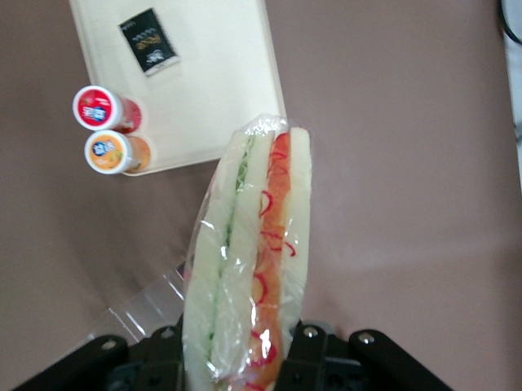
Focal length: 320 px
> Does the small black packet at (x=152, y=50) surpass 2 centimetres in width?
yes
> What is the true length of the small black packet at (x=152, y=50), not its size in pixels?
7.4 centimetres
